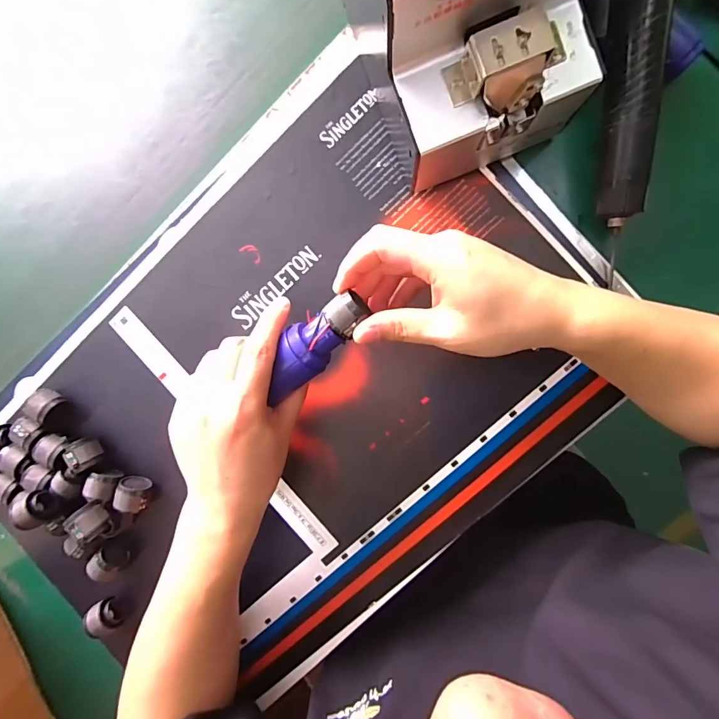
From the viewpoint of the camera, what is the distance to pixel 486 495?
0.360 m

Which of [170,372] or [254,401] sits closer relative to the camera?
[254,401]

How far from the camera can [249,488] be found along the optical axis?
0.287 m

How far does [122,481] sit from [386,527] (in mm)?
240

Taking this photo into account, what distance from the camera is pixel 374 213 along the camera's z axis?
0.355 m

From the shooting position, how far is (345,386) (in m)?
0.364

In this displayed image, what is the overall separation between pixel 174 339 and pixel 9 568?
295 mm

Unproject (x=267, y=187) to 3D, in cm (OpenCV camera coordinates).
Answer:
(-8.1, -15.1, 35.9)

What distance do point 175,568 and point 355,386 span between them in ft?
0.653

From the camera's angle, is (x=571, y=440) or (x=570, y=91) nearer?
(x=570, y=91)

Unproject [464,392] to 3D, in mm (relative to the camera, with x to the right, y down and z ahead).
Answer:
(90, 29, 356)

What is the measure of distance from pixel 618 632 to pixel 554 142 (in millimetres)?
358

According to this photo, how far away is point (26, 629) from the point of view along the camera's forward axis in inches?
16.07

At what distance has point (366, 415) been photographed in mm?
365

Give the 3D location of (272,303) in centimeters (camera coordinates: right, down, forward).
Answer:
(-6.3, -3.9, 29.2)

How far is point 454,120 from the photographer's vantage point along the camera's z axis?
271mm

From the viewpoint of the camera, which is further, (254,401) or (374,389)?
(374,389)

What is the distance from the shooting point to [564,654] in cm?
25.0

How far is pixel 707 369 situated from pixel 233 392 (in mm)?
309

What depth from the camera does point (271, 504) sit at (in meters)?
0.373

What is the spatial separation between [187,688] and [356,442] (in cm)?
22.5
